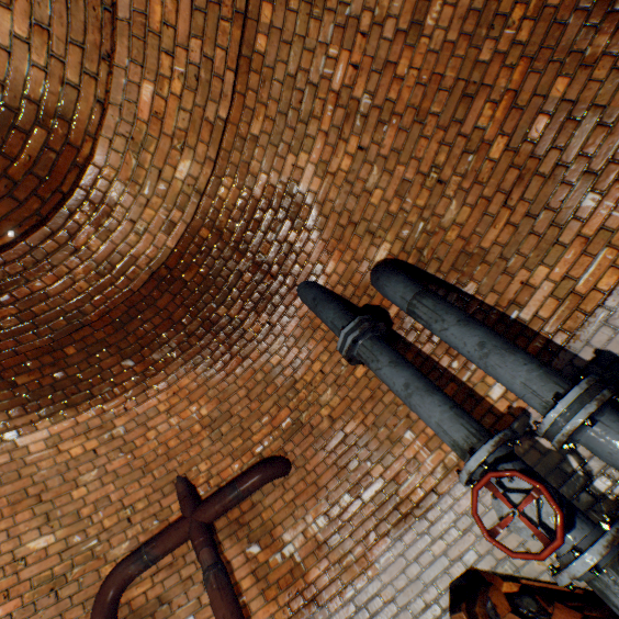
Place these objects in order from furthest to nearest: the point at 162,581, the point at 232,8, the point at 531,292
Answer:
the point at 162,581 → the point at 531,292 → the point at 232,8

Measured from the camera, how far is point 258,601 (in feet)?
9.77

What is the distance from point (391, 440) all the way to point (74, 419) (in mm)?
3059

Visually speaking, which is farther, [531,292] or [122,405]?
[122,405]

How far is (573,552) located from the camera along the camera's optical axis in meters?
1.73

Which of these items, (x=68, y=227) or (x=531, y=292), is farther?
(x=531, y=292)

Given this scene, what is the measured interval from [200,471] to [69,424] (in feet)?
4.42

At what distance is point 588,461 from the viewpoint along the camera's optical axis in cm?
245

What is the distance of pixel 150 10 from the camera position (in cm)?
224

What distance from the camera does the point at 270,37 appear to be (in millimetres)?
2741

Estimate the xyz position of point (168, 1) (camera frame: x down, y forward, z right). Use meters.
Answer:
(-1.94, 2.26, -0.90)

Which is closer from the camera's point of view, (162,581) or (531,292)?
(531,292)

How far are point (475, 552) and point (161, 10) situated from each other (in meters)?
4.40

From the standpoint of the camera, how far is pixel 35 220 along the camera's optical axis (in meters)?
2.54

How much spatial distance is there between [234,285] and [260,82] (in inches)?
69.0

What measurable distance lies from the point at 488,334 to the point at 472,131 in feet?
5.44

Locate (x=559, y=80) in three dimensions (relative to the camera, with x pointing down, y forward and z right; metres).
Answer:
(-1.56, 2.56, 1.71)

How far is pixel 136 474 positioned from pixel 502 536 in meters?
3.29

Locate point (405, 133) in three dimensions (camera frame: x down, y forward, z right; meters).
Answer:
(-1.47, 3.06, 0.80)

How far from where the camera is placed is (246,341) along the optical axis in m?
3.71

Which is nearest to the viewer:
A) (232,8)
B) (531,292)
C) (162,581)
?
(232,8)

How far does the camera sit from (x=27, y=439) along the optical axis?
3097mm

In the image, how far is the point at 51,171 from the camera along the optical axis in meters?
2.43
